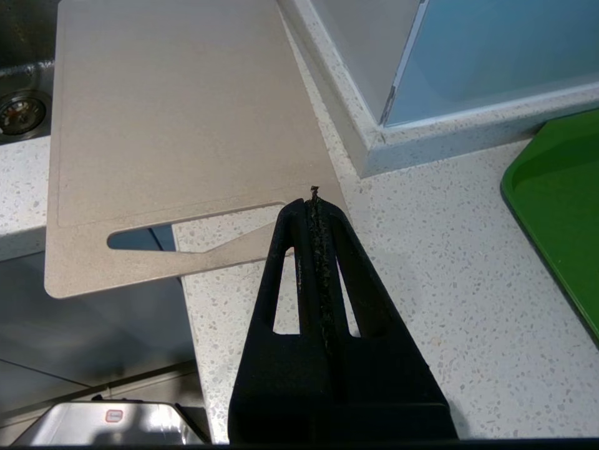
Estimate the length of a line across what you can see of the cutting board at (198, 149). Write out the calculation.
Physical span: about 25.0 cm
Edges: (50, 149), (326, 149)
Span in the image = 326 - 50 = 276 px
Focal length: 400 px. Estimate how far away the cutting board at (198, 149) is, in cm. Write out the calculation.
Distance from the camera = focal length * physical span / span in the image = 400 * 25.0 / 276 = 36.2 cm
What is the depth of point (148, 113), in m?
0.38
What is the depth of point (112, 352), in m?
0.73
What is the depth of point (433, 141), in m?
0.33
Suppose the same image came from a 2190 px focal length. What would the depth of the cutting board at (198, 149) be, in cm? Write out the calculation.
Distance from the camera = focal length * physical span / span in the image = 2190 * 25.0 / 276 = 198.4 cm
